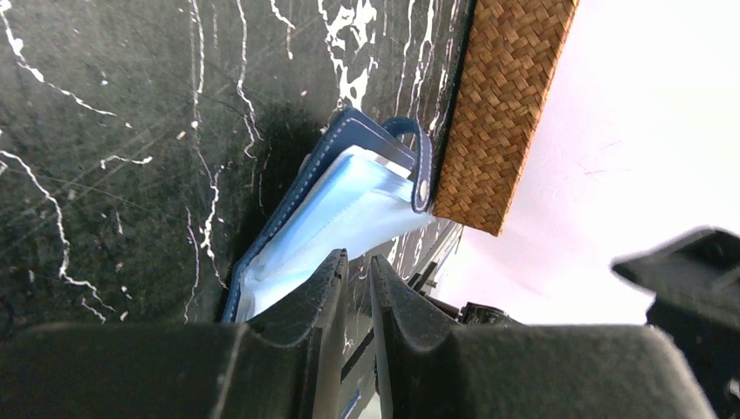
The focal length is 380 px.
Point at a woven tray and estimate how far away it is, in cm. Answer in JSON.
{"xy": [520, 28], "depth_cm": 31.8}
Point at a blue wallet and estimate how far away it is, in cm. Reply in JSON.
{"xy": [311, 211], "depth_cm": 13.7}
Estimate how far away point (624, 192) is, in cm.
60.6
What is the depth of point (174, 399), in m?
0.030
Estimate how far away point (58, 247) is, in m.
0.086
